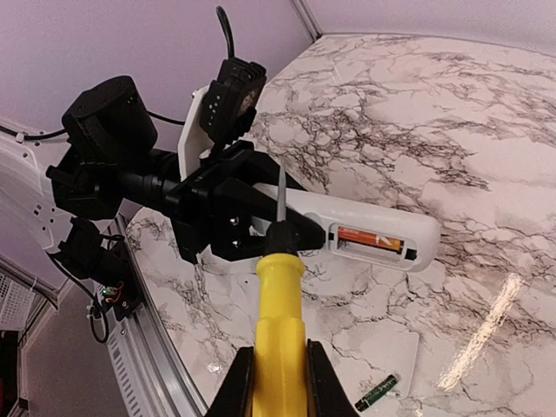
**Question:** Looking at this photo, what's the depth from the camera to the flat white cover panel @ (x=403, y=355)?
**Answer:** It's 22.5 centimeters away.

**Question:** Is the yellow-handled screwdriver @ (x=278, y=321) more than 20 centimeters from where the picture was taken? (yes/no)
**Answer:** no

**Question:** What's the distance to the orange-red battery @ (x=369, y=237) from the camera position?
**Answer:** 18.7 centimeters.

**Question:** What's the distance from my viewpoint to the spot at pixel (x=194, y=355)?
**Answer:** 33.3 centimeters, roughly.

